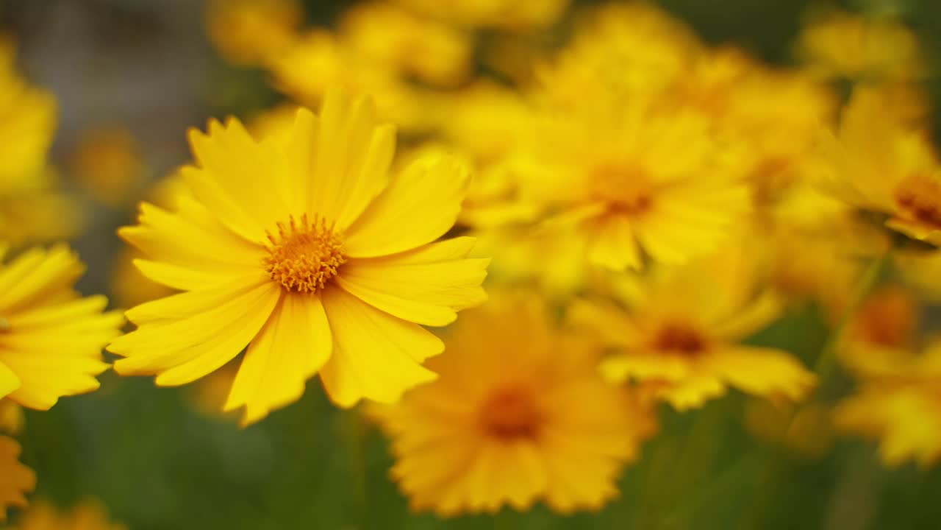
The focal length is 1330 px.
distance between the flower disc floret near (304, 255) and the yellow petal near (195, 332) - 2 centimeters.
width of the flower disc floret near (304, 255) - 1 centimeter.
the yellow petal near (195, 332) camera distance - 17 centimeters.
real length of the yellow petal near (195, 332) - 2 centimeters.
